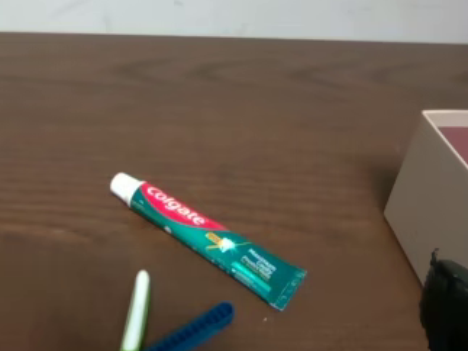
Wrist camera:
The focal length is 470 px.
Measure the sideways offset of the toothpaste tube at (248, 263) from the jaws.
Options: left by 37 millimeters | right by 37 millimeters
right by 37 millimeters
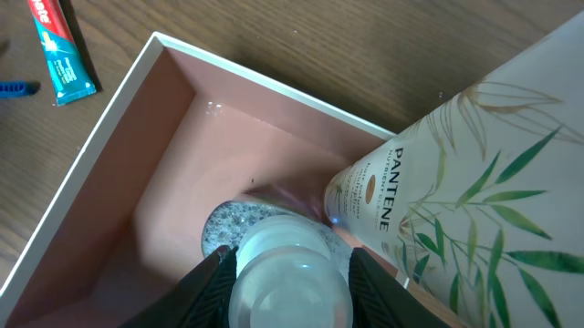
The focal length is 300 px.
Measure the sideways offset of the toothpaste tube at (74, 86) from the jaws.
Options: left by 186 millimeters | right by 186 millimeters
left by 186 millimeters
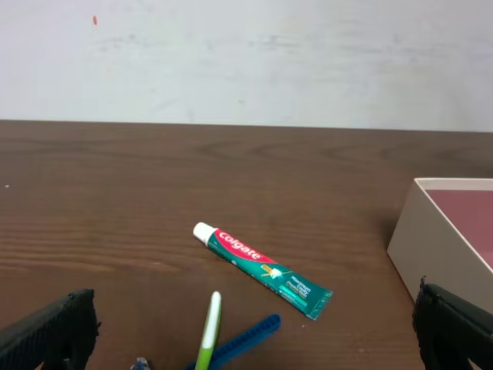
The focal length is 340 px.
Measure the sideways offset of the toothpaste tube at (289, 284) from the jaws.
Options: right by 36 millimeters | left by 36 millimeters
right by 36 millimeters
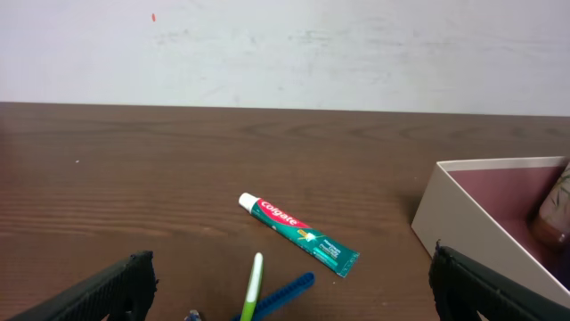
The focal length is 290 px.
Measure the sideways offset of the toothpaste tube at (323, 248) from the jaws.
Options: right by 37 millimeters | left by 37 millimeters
right by 37 millimeters
